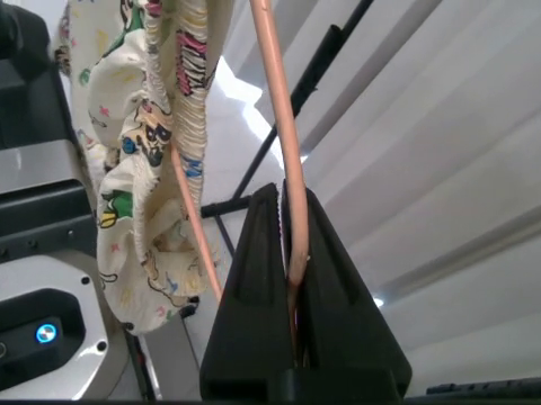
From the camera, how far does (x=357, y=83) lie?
1179mm

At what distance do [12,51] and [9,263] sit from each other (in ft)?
0.79

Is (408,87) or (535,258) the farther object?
(408,87)

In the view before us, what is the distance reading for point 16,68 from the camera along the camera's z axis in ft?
1.24

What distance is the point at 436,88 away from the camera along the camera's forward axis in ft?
3.15

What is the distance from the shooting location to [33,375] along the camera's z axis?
0.28m

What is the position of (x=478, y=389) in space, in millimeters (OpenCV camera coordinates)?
(363, 329, 649)

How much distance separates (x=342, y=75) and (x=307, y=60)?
0.17 m

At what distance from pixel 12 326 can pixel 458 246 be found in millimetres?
995

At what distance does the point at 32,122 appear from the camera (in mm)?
361

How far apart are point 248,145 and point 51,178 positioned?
1.14 metres

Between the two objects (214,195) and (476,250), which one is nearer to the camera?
(476,250)

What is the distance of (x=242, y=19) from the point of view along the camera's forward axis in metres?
1.47

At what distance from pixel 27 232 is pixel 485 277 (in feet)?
3.24

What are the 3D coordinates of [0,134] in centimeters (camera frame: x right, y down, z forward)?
(-27.1, -6.9, 34.4)

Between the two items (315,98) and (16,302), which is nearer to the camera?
(16,302)

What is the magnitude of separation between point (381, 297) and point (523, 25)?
844 millimetres

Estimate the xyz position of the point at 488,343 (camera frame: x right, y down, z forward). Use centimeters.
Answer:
(55.2, 36.0, 94.4)

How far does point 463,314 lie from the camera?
3.251ft

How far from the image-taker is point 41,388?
0.27 m

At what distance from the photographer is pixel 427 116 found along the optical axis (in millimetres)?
990

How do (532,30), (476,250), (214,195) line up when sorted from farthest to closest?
(214,195), (476,250), (532,30)

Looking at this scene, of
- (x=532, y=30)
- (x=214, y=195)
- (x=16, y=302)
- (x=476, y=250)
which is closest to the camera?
(x=16, y=302)
